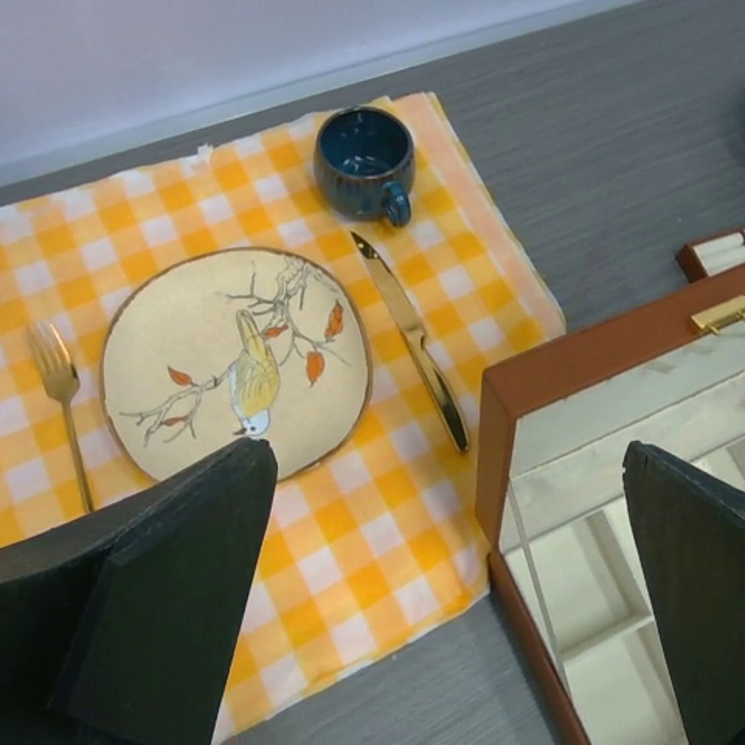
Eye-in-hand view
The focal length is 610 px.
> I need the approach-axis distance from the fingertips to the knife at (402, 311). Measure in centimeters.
Approx. 28.6 centimeters.
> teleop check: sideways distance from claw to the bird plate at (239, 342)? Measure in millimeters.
168 millimeters to the left.
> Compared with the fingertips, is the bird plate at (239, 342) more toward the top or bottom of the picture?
Top.
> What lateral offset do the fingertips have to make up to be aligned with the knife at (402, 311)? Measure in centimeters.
4.3 centimeters to the left.
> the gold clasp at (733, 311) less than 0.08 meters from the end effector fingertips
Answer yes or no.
No.
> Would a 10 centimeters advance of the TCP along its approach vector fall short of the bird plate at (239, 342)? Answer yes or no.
Yes.
